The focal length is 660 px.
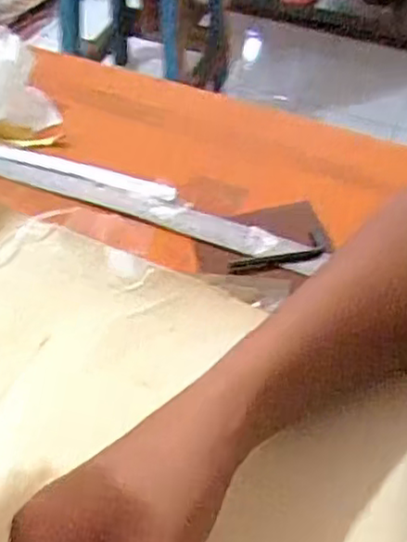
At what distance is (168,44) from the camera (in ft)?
6.745

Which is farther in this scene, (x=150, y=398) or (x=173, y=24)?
(x=173, y=24)

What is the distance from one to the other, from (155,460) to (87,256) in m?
0.189

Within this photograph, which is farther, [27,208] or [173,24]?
[173,24]

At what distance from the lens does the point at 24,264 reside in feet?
1.468

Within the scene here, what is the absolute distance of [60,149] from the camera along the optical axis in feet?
1.829

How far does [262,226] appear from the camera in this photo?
0.489 meters

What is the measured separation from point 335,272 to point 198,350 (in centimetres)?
9.8

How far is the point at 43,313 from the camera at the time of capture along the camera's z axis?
1.409 ft

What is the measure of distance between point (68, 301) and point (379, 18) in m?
1.957

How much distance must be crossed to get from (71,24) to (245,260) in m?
1.954

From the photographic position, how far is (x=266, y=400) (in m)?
0.333

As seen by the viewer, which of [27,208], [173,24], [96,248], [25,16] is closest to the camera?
[96,248]

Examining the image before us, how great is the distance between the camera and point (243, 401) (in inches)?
12.48

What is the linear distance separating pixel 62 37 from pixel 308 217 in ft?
4.694

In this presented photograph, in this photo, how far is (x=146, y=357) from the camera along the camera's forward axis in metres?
0.419

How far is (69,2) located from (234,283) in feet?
6.277

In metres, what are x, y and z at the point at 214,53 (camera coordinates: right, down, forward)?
(0.036, -0.704, 2.190)

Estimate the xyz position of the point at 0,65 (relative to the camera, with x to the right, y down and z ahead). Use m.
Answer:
(-0.169, -0.171, 0.559)

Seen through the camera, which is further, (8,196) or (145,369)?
(8,196)

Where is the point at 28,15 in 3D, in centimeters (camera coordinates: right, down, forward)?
(-58.1, -84.7, 223.7)

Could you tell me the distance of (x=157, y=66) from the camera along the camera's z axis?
7.076 ft

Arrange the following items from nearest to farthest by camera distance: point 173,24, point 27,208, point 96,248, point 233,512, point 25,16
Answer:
1. point 233,512
2. point 96,248
3. point 27,208
4. point 173,24
5. point 25,16
